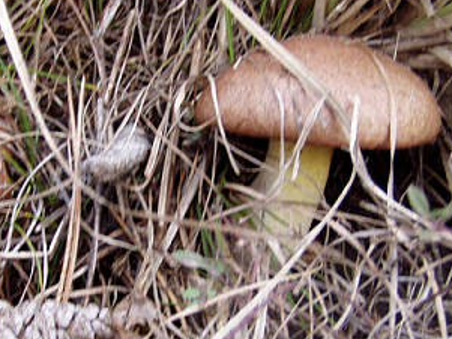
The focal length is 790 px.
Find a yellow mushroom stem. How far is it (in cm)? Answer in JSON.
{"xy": [292, 188], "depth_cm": 20.3}
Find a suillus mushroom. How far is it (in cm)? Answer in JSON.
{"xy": [307, 107], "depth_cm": 17.7}
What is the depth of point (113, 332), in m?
0.18
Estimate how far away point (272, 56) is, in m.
0.18
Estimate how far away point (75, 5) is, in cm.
22.1
